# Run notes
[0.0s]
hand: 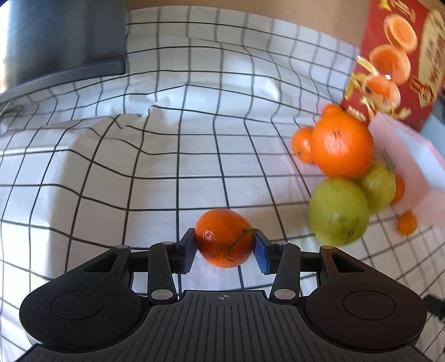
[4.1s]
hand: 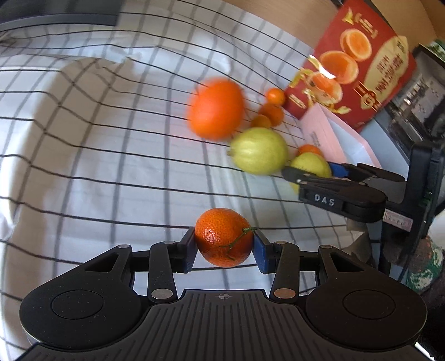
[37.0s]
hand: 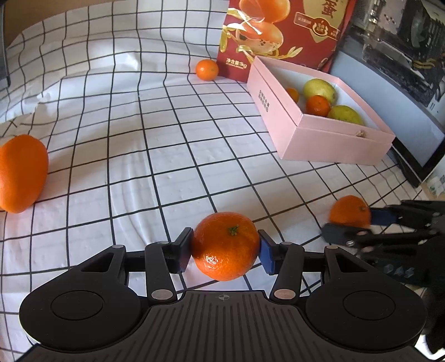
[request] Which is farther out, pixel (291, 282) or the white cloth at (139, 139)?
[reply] The white cloth at (139, 139).
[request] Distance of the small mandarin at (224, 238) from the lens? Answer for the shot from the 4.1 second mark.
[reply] About 0.124 metres.
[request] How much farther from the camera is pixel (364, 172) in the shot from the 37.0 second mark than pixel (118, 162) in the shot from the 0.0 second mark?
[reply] 0.071 metres.
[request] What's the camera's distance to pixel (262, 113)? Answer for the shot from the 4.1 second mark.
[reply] About 0.347 metres.
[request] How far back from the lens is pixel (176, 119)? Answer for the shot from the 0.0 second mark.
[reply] About 0.272 metres.
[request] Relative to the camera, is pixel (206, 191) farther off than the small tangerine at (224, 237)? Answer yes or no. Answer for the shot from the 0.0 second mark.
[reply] Yes.
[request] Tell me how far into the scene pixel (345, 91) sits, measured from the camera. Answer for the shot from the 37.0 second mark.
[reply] About 0.344 metres.
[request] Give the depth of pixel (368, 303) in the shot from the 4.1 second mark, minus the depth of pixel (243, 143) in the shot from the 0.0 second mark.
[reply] -0.226 metres.
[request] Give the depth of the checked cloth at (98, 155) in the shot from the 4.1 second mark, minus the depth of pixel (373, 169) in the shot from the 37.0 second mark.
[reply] -0.097 metres.
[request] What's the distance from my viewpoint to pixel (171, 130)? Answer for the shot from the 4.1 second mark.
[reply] About 0.255 metres.
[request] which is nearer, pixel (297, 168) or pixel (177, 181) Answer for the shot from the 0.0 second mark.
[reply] Pixel (177, 181).
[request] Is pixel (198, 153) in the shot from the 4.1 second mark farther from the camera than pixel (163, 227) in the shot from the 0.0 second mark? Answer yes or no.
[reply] Yes.
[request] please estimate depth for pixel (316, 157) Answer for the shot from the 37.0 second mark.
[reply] About 0.255 metres.
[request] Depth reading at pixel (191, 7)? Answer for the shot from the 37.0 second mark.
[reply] About 0.295 metres.
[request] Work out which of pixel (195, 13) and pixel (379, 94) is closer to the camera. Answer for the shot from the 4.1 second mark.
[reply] Pixel (195, 13).
